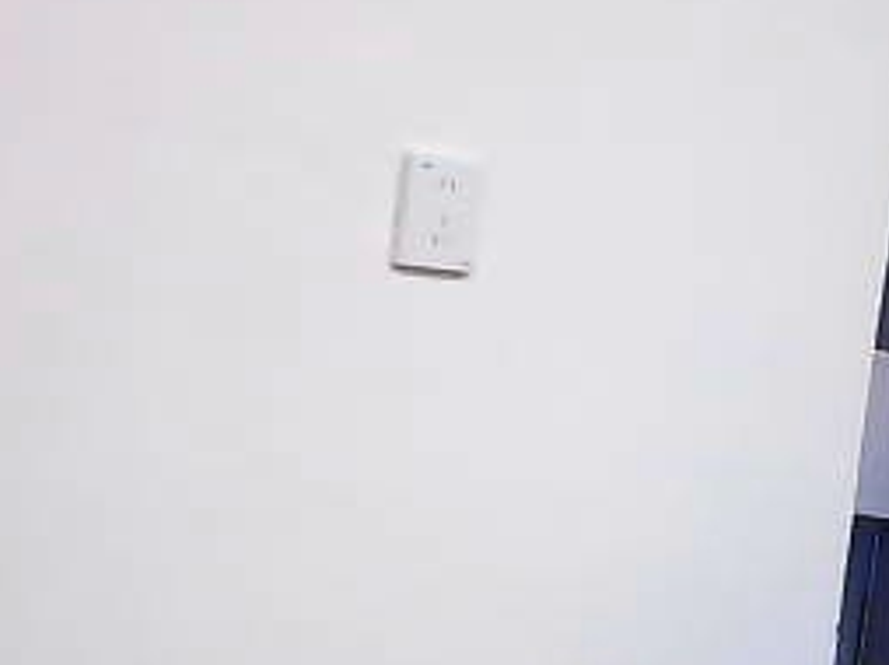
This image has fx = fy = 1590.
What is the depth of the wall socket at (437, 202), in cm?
124.0
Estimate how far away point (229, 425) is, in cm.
110.9
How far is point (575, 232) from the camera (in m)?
1.390
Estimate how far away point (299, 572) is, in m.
1.188
